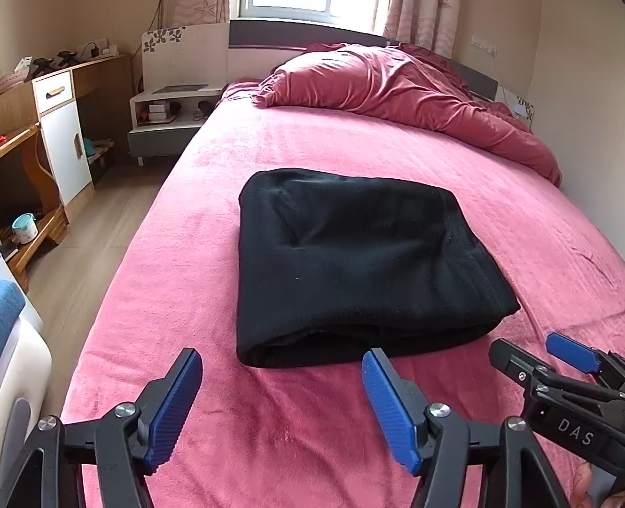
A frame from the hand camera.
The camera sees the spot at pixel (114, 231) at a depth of 101.5 cm.
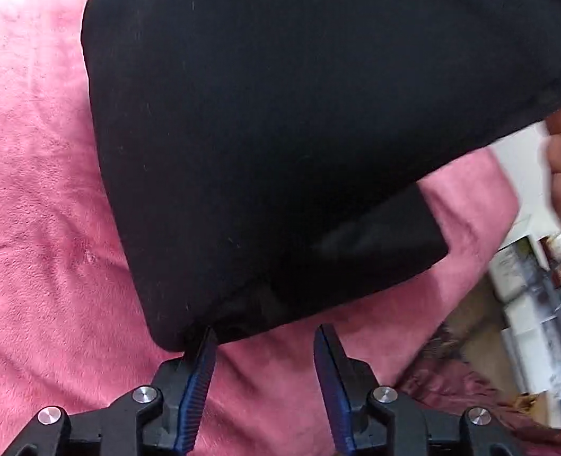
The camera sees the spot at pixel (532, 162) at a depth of 143.9 cm.
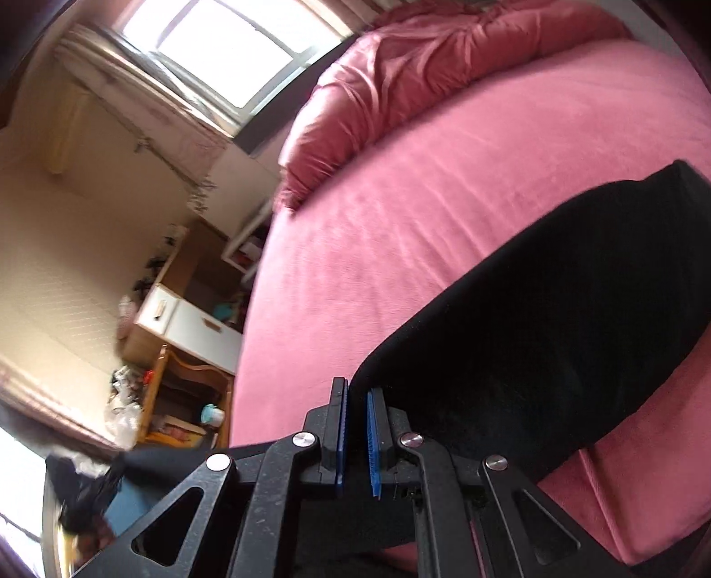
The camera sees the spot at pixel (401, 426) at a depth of 8.1 cm.
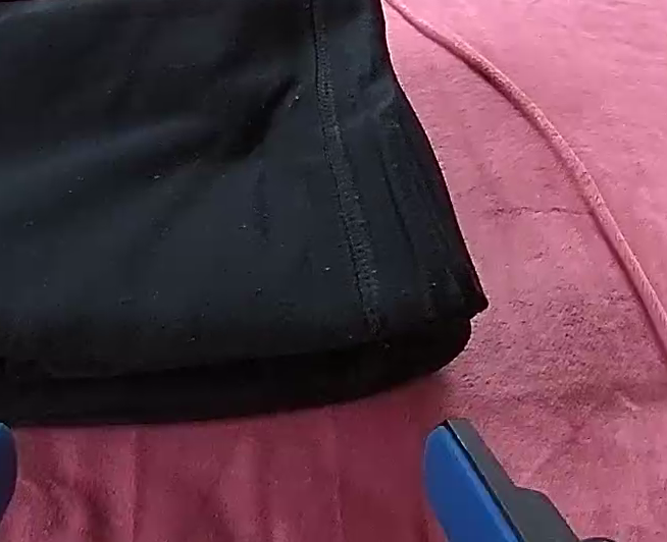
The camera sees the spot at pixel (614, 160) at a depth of 33.6 cm.
